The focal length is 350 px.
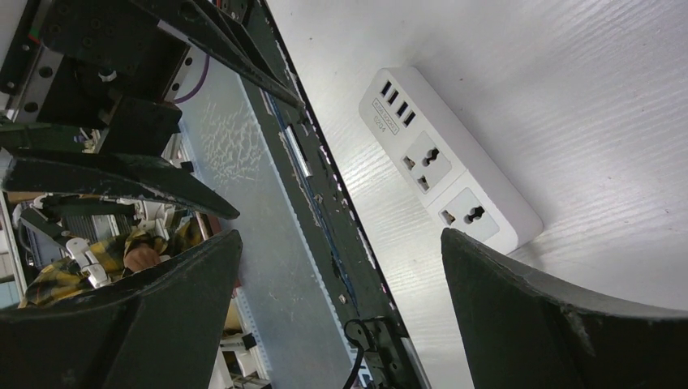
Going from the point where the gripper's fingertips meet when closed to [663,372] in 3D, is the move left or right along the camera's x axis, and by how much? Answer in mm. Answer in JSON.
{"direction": "right", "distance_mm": 48}

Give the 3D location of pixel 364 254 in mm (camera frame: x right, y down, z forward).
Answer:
(24, 63, 377)

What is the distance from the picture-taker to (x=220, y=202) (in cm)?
24.1

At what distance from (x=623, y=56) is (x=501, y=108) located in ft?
0.216

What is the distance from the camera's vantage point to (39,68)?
0.168 meters

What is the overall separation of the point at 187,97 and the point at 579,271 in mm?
746

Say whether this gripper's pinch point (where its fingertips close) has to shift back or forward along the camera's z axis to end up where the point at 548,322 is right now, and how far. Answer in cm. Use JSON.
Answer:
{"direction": "back", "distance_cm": 7.8}

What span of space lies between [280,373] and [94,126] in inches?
24.14

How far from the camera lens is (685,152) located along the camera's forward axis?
16.4 centimetres

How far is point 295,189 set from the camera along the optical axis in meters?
0.462

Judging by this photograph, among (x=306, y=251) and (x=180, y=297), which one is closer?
(x=180, y=297)

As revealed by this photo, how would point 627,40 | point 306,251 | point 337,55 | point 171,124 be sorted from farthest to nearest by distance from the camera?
point 306,251, point 337,55, point 171,124, point 627,40

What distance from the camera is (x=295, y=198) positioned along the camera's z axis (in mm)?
467

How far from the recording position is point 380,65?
29.9 cm

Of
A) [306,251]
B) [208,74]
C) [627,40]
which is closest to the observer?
[627,40]

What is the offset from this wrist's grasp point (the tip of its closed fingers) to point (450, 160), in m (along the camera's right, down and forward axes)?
(0.073, -0.040, 0.081)

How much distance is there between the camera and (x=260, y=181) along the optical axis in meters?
0.546

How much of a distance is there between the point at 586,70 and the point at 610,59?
0.011 metres

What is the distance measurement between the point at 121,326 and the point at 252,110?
18.59 inches

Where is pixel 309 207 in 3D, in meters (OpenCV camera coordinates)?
(-0.041, 0.014, 0.445)

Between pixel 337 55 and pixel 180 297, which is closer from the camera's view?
pixel 180 297

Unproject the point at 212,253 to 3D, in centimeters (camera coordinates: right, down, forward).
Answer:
(-4.4, 1.9, 11.8)

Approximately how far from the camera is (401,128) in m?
0.258

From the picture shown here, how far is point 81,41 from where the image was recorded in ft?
0.553

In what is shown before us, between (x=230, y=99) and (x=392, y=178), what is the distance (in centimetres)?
36.1

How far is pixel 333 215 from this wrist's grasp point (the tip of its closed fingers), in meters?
0.261
